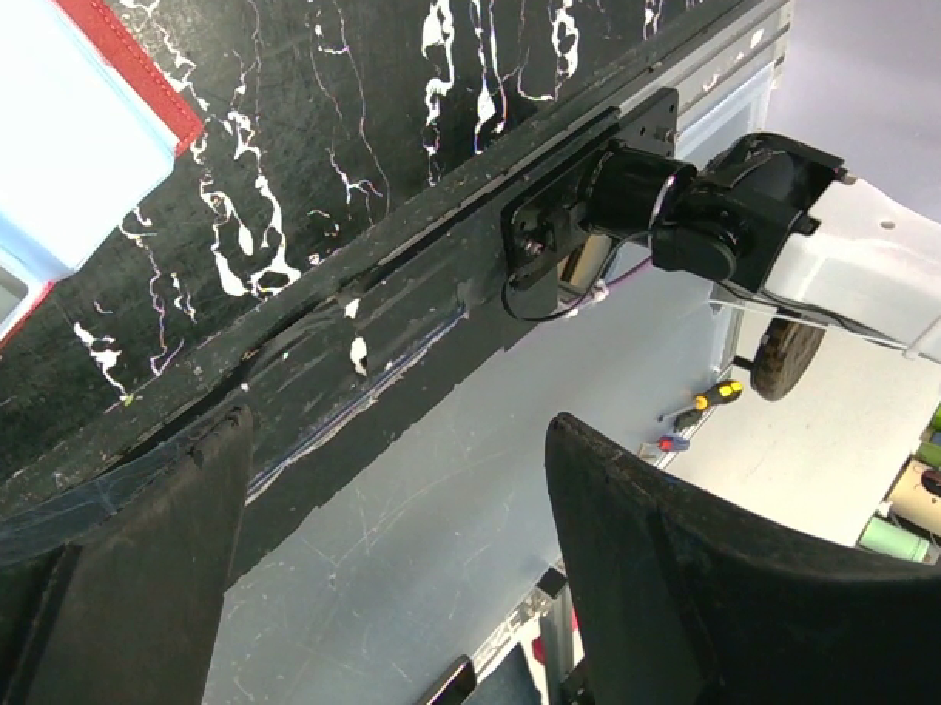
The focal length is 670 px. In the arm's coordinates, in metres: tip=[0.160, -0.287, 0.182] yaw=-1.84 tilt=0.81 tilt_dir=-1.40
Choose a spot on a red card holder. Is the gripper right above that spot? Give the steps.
Red card holder: pixel (151, 91)
Where the gripper would land: (103, 221)
Offset right in the image ≈ 0.031 m
Offset up in the image ≈ 0.041 m
Image right, in the arm's axes = (cos(yaw), sin(yaw)) = (cos(-1.84), sin(-1.84)) = (-0.266, -0.964)
Image up, in the arm's axes = (-sin(yaw), cos(yaw)) = (0.964, -0.266)
Move = offset right * image right + offset up * image up = 0.031 * (-0.266, -0.964) + 0.041 * (0.964, -0.266) = (0.031, -0.041) m
New position = tip + move = (0.160, -0.287) + (0.031, -0.041) = (0.191, -0.328) m
Distance to move = sqrt(0.031^2 + (-0.041)^2) = 0.051 m
Lined up (within 0.02 m)? 0.051 >= 0.02, so no
